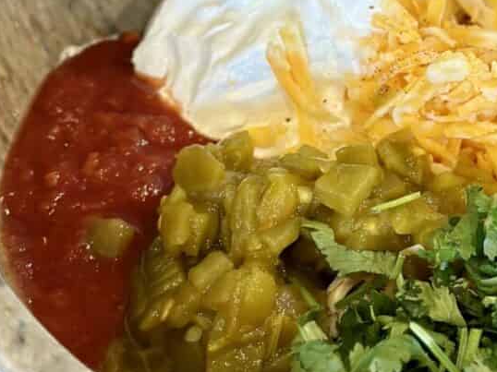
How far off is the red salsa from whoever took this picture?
480 millimetres

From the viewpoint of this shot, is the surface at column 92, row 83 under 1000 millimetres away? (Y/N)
Y

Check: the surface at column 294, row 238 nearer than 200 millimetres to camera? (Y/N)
N

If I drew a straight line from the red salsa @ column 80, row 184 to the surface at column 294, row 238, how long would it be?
67 millimetres

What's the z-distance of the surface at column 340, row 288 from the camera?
453 millimetres

